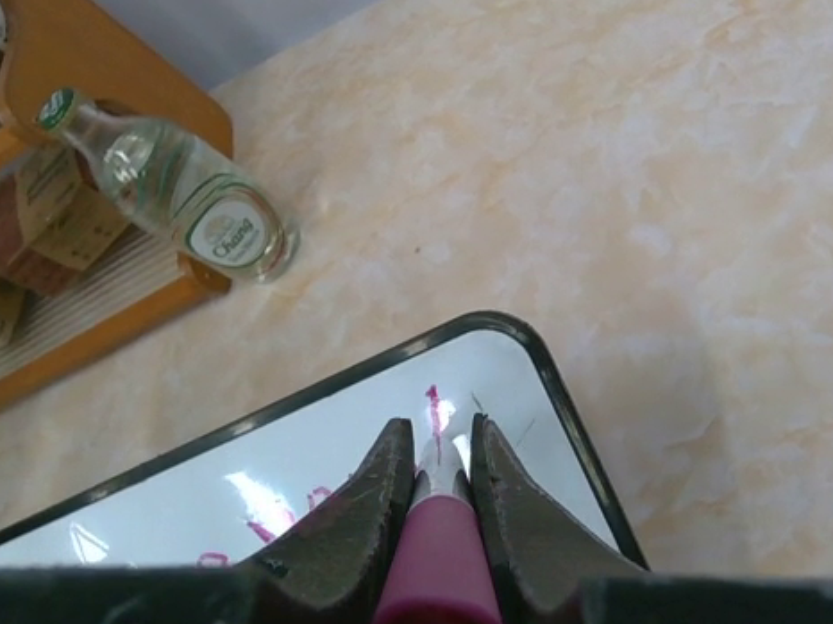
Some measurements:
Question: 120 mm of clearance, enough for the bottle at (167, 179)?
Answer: yes

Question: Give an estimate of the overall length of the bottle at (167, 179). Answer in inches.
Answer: 6.5

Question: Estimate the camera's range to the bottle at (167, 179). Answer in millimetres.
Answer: 403

